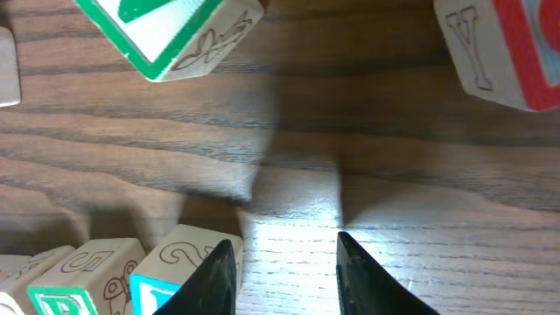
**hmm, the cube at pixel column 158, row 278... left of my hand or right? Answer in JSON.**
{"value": "left"}

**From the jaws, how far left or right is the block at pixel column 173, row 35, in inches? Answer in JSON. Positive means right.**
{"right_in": -0.9}

